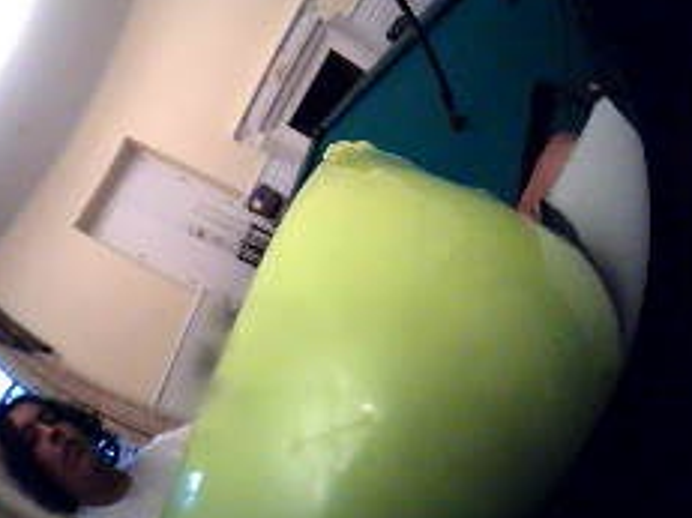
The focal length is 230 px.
Give me the depth of the surface at <109, 354>. (in m) Round it. Digits only.
=> 1.5
I need to know which is nearer the camera, the surface at <181, 232> or the surface at <235, 211>.
=> surface at <181, 232>
What distance is the surface at <97, 109> from the camera at? (in m) Round it. Digits only.
=> 1.5
Where along the depth axis is the surface at <262, 211>, counting from the camera? (in m) Round it. Digits only.
=> 2.8
In this picture, how far from the camera is the surface at <97, 175>? (in m) Round it. Digits only.
=> 1.7
Please report the distance between the lens and the surface at <271, 205>. (in m) Round it. Digits only.
=> 2.7
